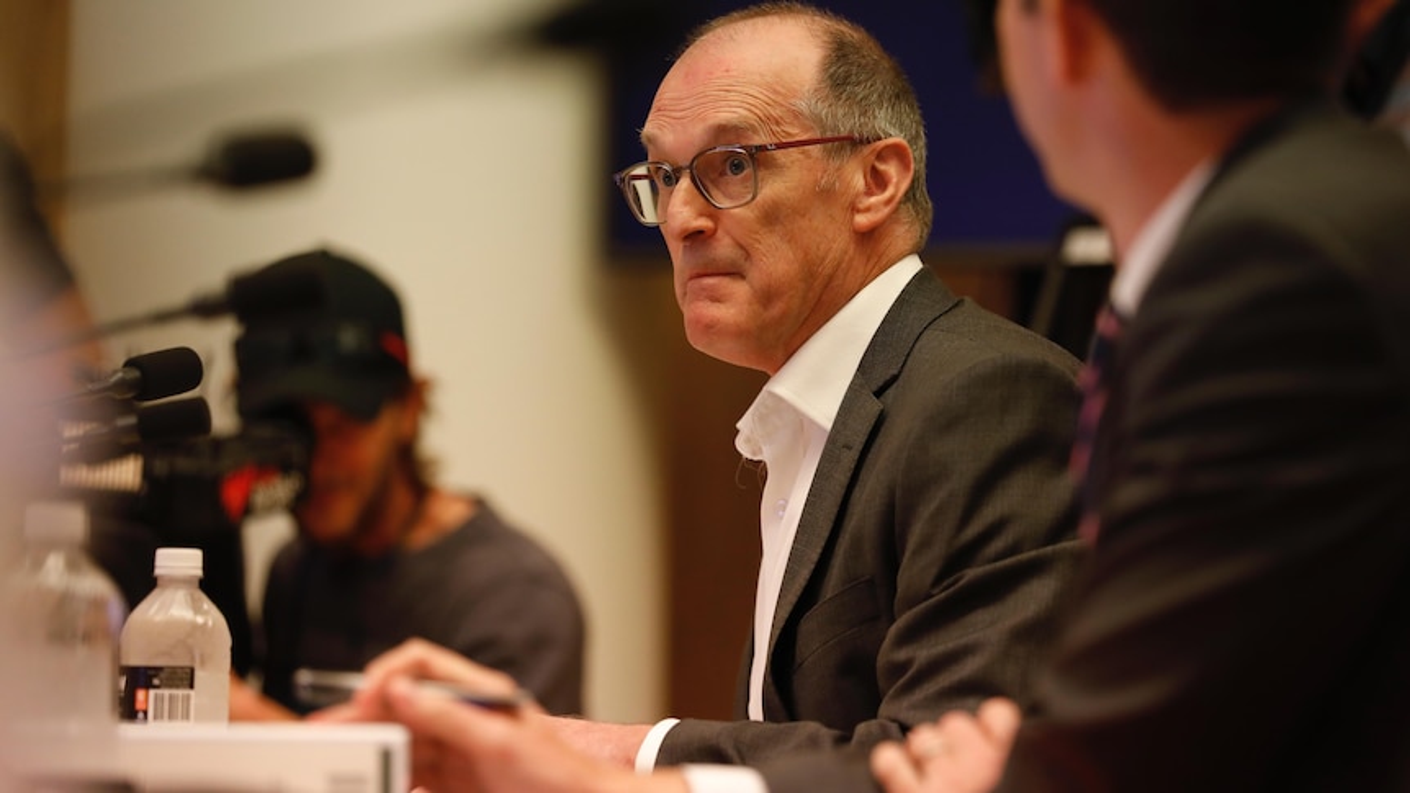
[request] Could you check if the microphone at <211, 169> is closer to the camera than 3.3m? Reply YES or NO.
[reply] YES.
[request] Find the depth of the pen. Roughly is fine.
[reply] Looks like 1.4m.
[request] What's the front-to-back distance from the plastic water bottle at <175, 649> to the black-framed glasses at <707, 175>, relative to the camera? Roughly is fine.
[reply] It's 0.3m farther away.
